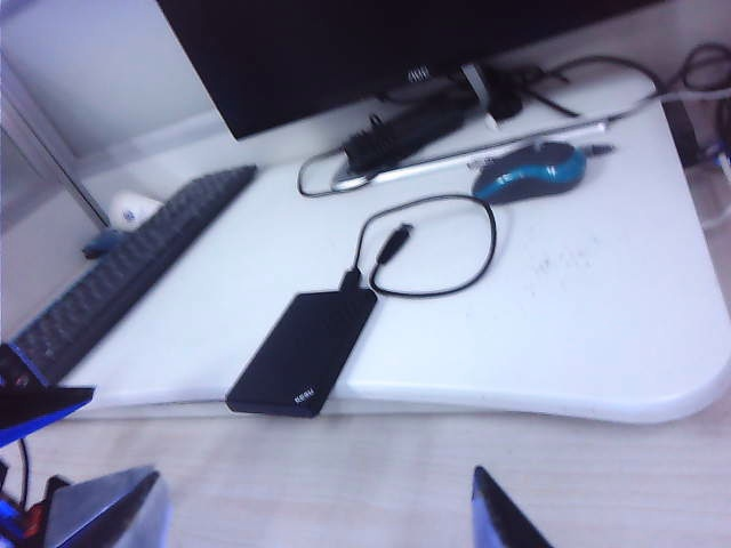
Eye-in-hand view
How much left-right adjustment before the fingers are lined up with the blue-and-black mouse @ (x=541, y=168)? 140 millimeters right
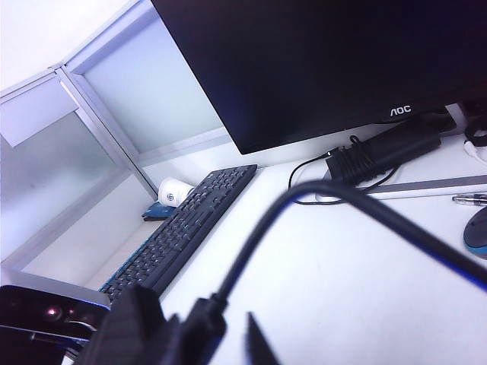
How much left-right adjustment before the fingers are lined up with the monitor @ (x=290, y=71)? 56 millimeters right
